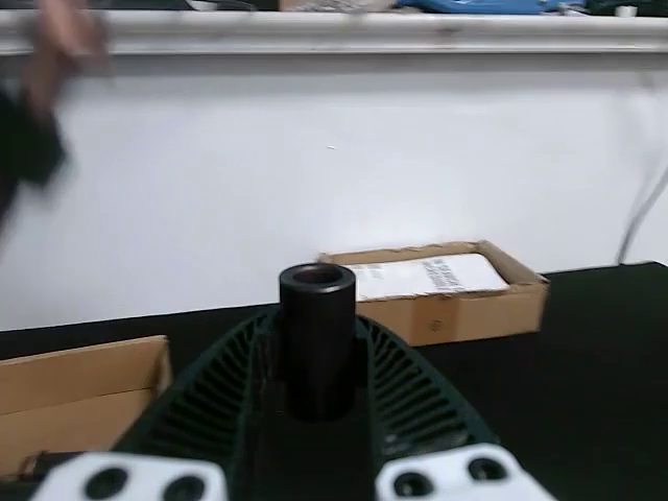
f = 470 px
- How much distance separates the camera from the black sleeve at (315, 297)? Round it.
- around 11 cm
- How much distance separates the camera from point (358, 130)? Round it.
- around 45 cm
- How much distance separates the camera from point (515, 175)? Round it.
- around 51 cm
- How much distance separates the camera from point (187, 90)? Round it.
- around 40 cm
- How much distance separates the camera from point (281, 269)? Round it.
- around 48 cm
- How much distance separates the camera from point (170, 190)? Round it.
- around 43 cm
